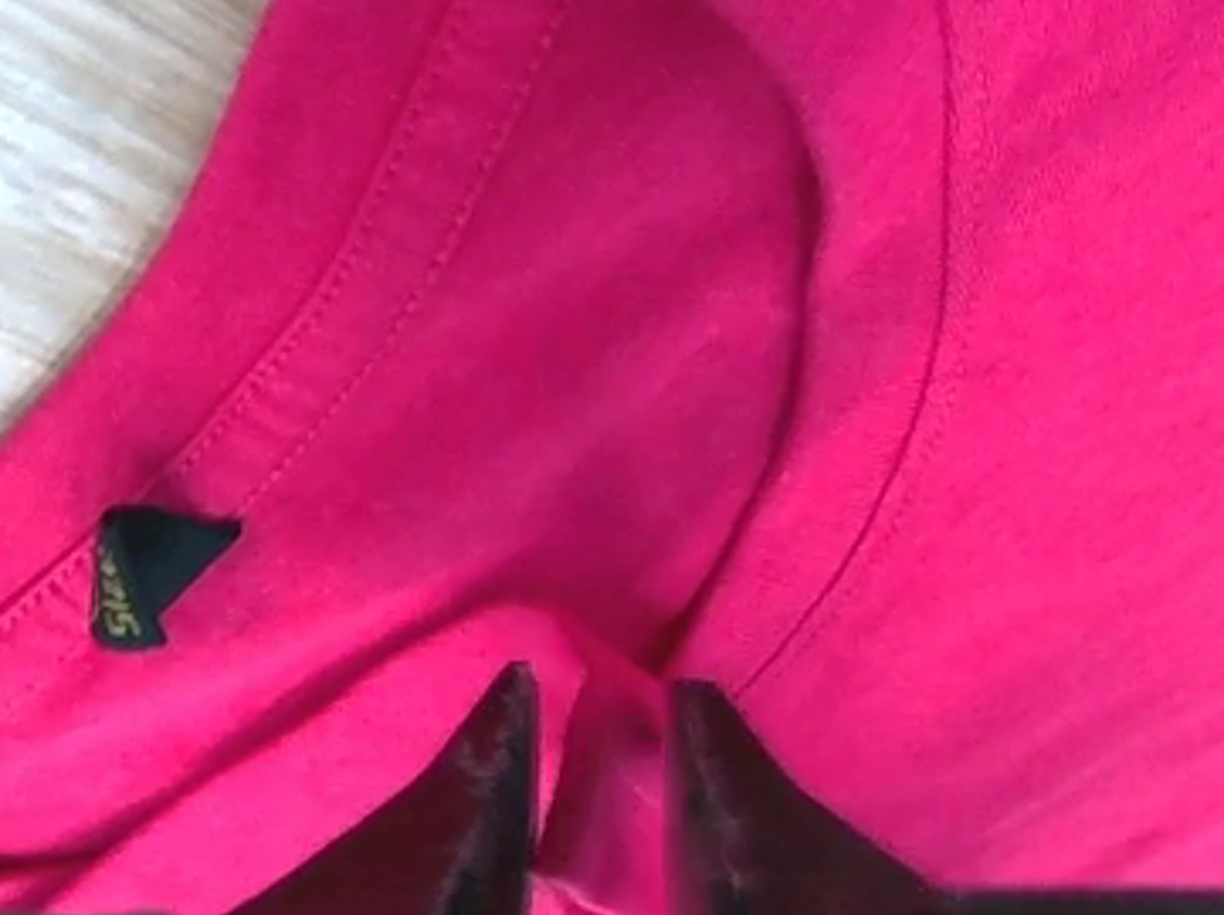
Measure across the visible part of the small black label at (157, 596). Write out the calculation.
Physical size ≈ 1.3 cm
Opposite edges: (150, 644), (171, 514)
Size in the image = √((171 − 150)² + (644 − 514)²) = 132 px
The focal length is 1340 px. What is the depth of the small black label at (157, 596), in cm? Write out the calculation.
Distance from the camera = focal length × physical size ÷ size in the image = 1340 × 1.3 ÷ 132 = 13.2 cm
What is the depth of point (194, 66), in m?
0.106
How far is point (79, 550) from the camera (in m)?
0.136
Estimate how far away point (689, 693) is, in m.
0.138
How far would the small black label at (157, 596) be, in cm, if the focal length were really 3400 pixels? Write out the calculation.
Distance from the camera = focal length × physical size ÷ size in the image = 3400 × 1.3 ÷ 132 = 33.5 cm
